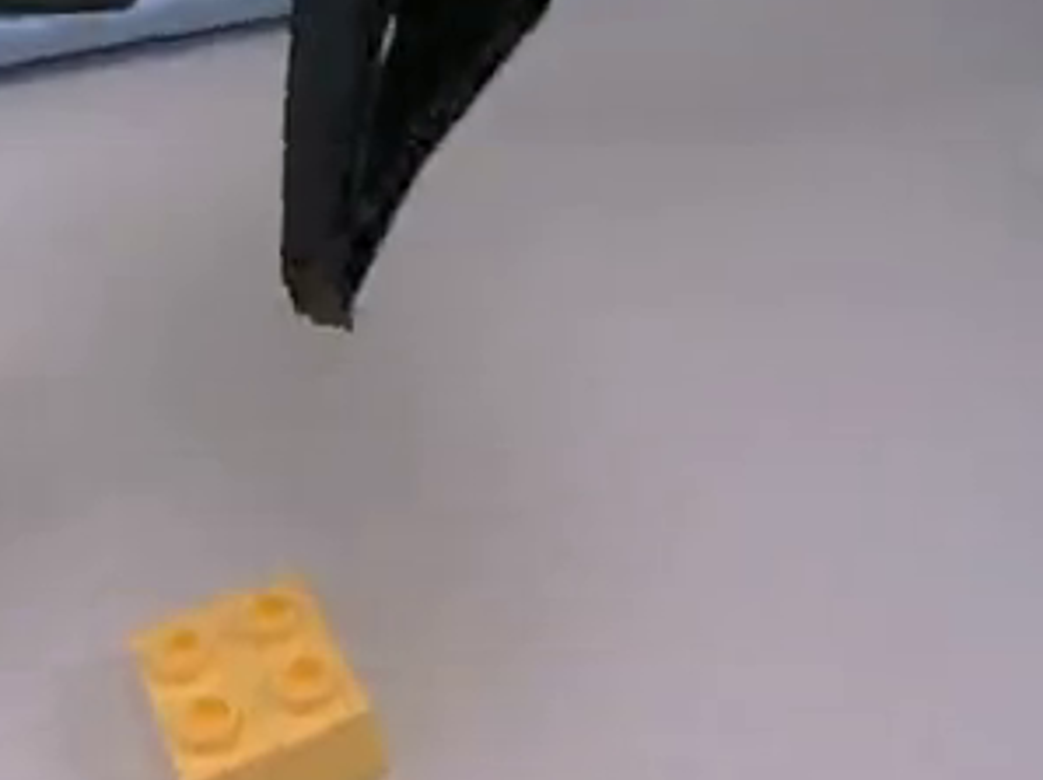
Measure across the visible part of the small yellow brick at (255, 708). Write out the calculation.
Actual size: about 3.2 cm
Opposite edges: (162, 746), (350, 671)
Size in pixels = sqrt((350 - 162)^2 + (746 - 671)^2) = 202 px
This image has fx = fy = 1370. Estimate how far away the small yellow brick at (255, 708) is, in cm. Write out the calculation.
Depth = focal length * actual size / size in pixels = 1370 * 3.2 / 202 = 21.7 cm
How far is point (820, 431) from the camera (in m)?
0.279
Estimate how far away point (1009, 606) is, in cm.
24.1
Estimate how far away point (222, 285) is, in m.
0.345
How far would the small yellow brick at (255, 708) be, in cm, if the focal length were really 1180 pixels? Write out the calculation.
Depth = focal length * actual size / size in pixels = 1180 * 3.2 / 202 = 18.7 cm
